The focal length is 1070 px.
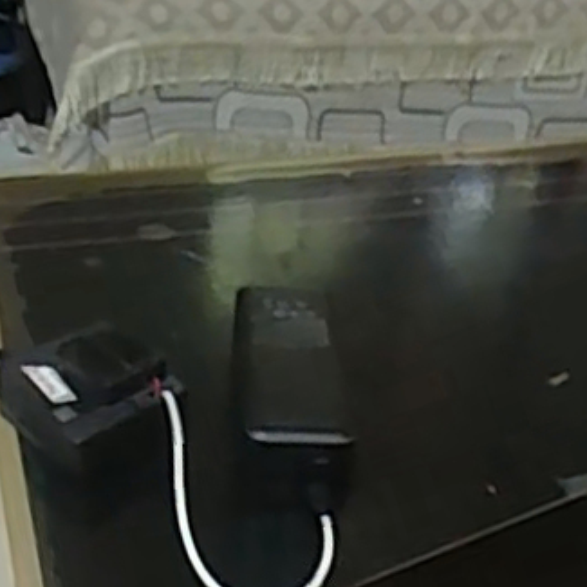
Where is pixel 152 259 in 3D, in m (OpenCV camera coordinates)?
(-0.091, -0.021, 0.683)

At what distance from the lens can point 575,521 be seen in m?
0.53

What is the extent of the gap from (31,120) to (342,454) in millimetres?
1106

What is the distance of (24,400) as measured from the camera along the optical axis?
54.5 cm

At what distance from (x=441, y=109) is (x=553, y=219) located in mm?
688

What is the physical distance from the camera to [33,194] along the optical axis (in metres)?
0.74

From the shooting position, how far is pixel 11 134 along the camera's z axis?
1471 millimetres

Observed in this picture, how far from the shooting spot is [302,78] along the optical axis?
1299mm

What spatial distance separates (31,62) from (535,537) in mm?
1136

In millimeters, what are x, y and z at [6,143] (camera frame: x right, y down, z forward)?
(-396, -205, 1469)

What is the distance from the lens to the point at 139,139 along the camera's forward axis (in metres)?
1.28

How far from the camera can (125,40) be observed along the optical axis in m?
1.19

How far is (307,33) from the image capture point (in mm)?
1278

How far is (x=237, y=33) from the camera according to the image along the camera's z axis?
1.24 metres

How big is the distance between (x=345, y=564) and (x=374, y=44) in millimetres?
955

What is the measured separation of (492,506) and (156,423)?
0.17m

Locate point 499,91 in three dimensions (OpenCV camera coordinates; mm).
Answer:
(267, -261, 1430)

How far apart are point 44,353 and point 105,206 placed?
0.660ft
